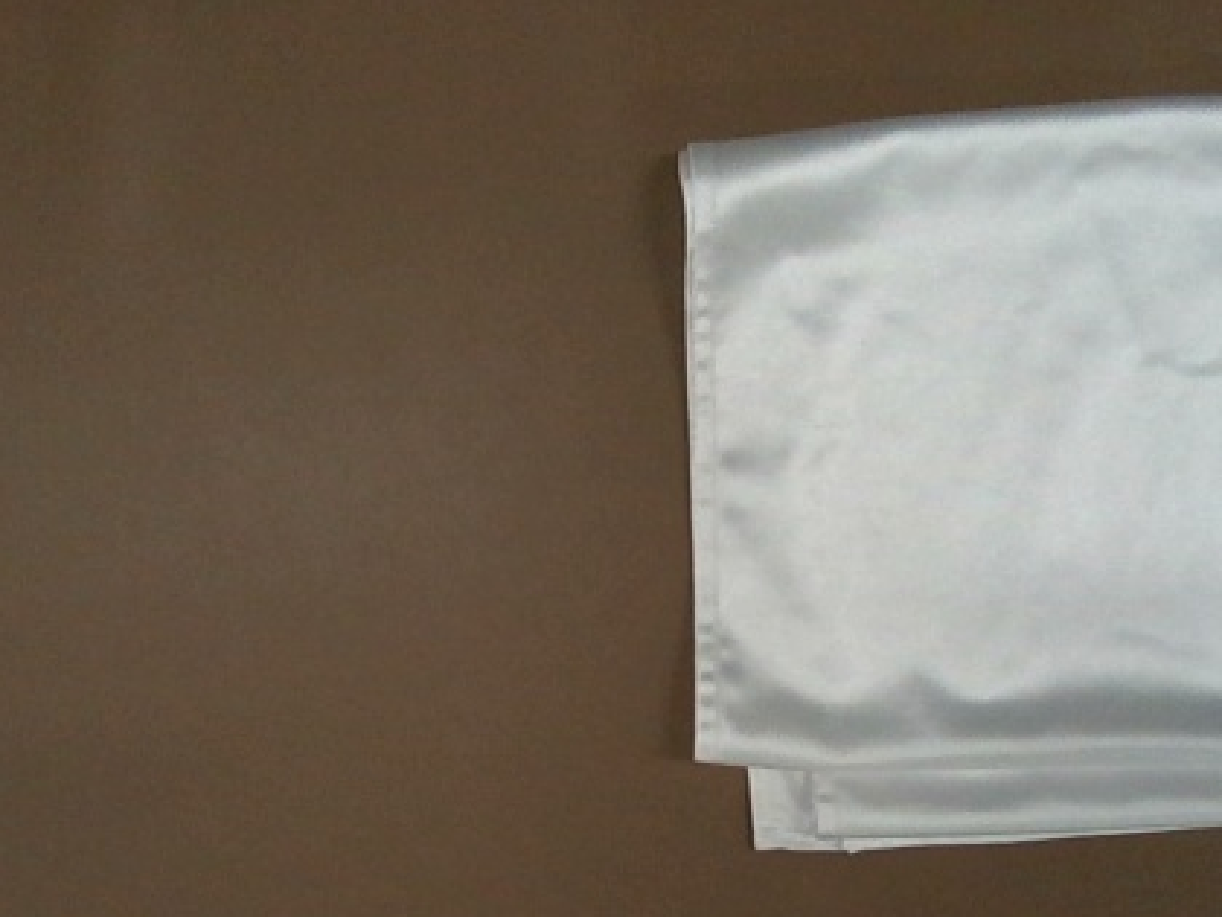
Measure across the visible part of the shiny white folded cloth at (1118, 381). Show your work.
Actual size ≈ 35.8 cm
Edge pixels: (1102, 105), (1146, 832)
Size in the image = √((1146 - 1102)² + (832 - 105)²) = 728 px
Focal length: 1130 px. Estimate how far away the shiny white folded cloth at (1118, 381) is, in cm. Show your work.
Distance from the camera = focal length × actual size / size in the image = 1130 × 35.8 / 728 = 55.6 cm
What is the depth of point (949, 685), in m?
0.561
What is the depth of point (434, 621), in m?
0.584
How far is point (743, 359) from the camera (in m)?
0.565
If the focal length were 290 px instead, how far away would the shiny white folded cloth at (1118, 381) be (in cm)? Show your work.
Distance from the camera = focal length × actual size / size in the image = 290 × 35.8 / 728 = 14.3 cm
